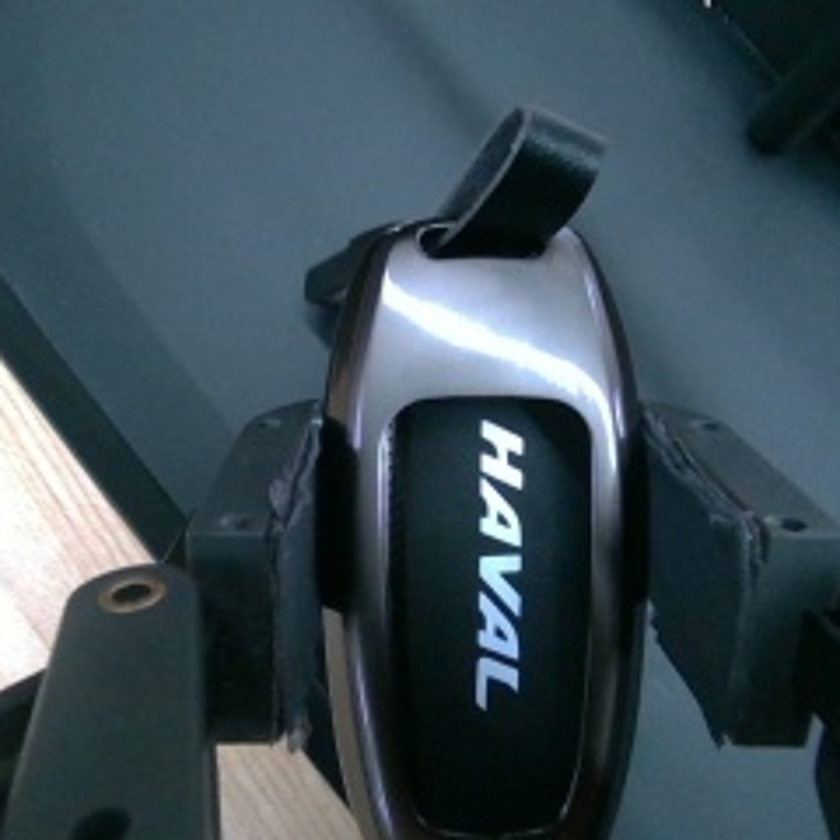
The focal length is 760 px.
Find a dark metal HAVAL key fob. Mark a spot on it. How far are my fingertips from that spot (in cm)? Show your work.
Where the fingertips would meet: at (475, 463), depth ≈ 11.2 cm
Dark metal HAVAL key fob: at (481, 565), depth ≈ 8.4 cm
Forward = object depth − fingertip depth = 8.4 − 11.2 = -2.8 cm
Right of the fingertips ≈ -0.2 cm
Down from the fingertips ≈ 0.9 cm
Straight-line distance = √(forward² + right² + down²) = √((-2.8)² + (-0.2)² + 0.9²) = 2.9 cm
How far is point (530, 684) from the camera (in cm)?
8.4
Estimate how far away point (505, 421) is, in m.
0.083
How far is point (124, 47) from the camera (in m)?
0.159
